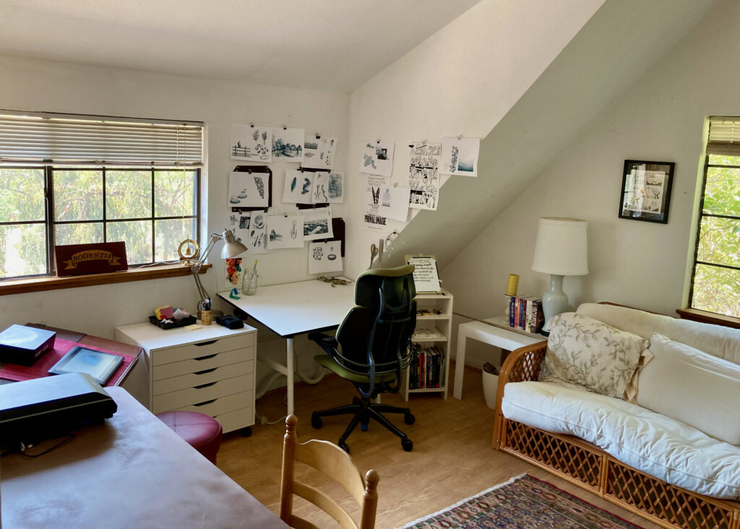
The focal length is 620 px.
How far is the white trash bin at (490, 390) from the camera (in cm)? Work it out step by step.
Edge pixels: (492, 374), (488, 408)
Physical size ≈ 21.8 cm
Apparent size = √((492 − 488)² + (408 − 374)²) = 34 px
Distance = focal length × physical size ÷ apparent size = 620 × 21.8 ÷ 34 = 397.5 cm
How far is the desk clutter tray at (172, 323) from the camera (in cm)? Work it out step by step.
Edge pixels: (148, 321), (196, 321)
Physical size ≈ 26.6 cm
Apparent size = 196 − 148 = 48 px
Distance = focal length × physical size ÷ apparent size = 620 × 26.6 ÷ 48 = 343.6 cm
